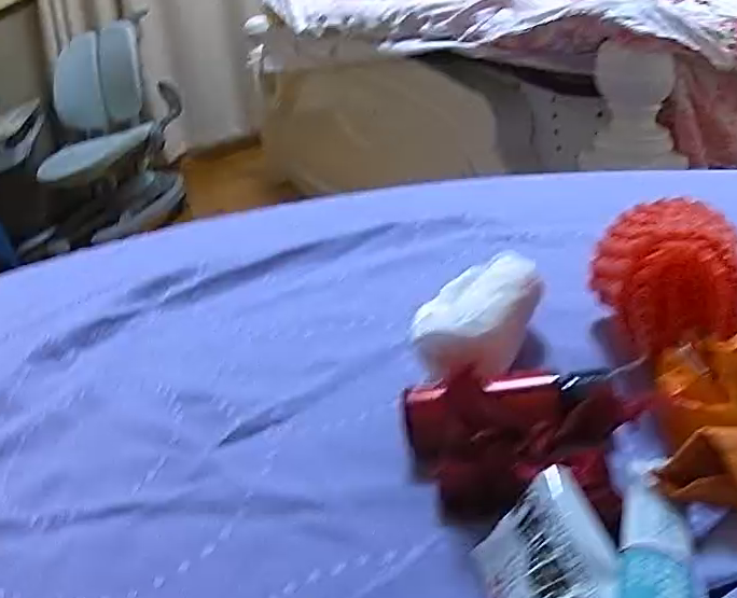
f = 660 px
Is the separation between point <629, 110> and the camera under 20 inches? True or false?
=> false
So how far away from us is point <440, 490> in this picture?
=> 197 millimetres
